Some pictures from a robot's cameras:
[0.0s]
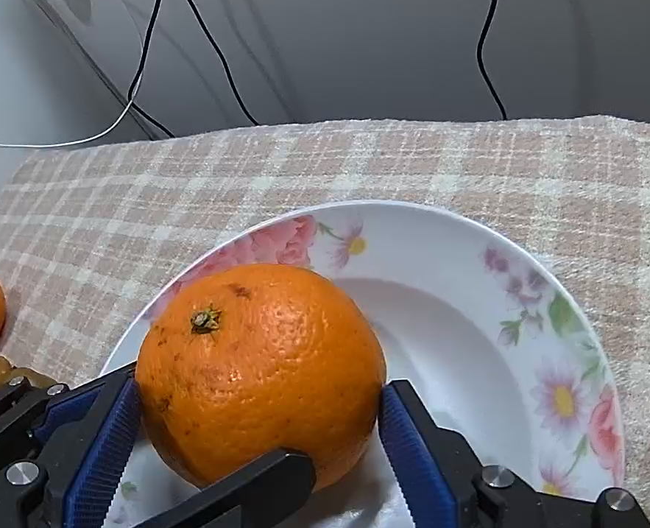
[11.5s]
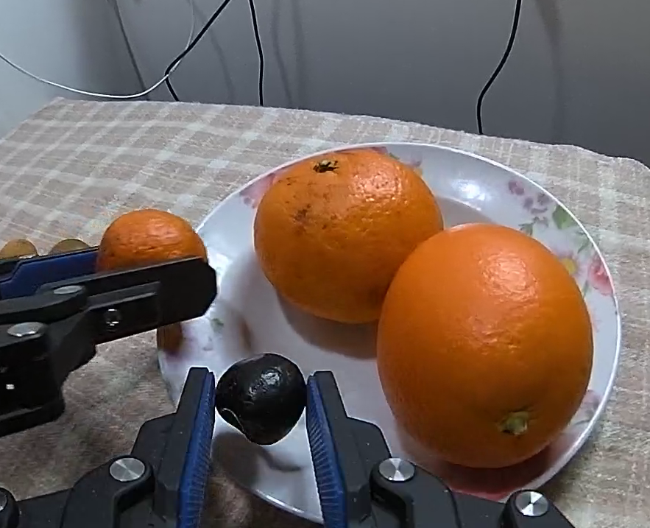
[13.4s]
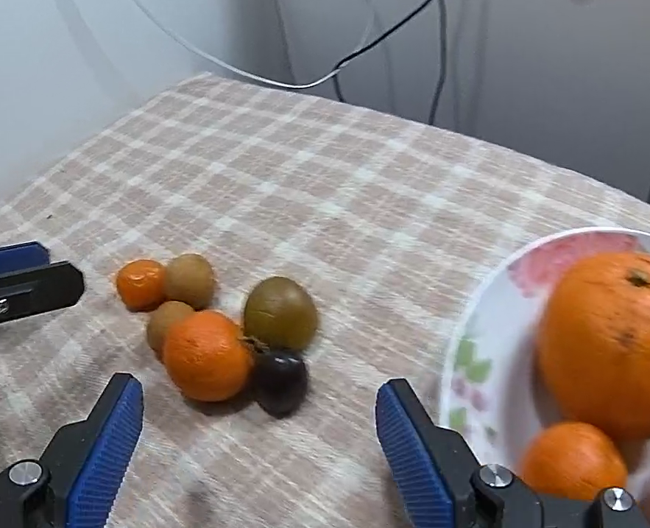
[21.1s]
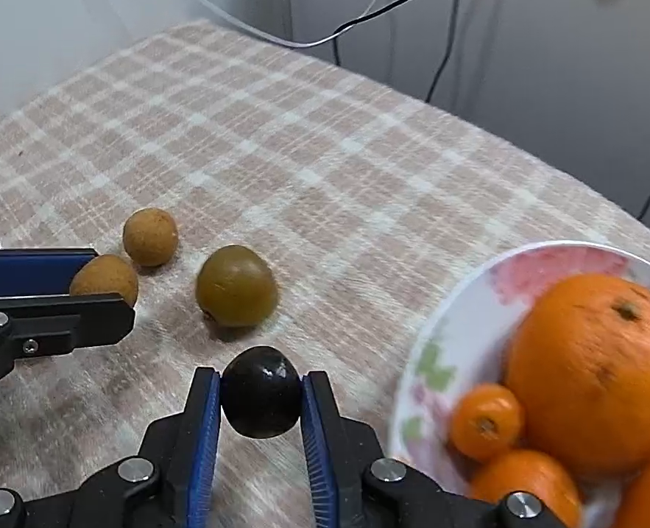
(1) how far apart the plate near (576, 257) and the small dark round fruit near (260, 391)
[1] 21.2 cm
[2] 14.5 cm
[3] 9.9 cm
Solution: [2] 14.5 cm
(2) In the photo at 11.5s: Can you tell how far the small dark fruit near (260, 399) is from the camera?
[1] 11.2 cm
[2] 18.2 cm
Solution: [1] 11.2 cm
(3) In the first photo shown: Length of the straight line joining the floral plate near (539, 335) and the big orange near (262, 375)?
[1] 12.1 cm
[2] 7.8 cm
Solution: [2] 7.8 cm
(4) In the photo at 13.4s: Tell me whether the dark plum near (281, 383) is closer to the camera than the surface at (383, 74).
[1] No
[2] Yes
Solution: [2] Yes
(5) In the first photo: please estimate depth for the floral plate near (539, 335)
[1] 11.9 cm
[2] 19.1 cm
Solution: [1] 11.9 cm
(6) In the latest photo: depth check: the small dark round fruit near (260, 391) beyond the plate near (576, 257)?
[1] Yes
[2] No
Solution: [2] No
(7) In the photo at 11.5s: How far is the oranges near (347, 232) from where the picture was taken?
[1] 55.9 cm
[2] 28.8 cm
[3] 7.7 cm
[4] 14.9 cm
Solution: [4] 14.9 cm
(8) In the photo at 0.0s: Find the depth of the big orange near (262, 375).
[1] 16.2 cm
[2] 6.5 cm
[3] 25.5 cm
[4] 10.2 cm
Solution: [4] 10.2 cm
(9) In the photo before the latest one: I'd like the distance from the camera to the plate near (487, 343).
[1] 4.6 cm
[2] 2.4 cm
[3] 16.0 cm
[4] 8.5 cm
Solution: [3] 16.0 cm
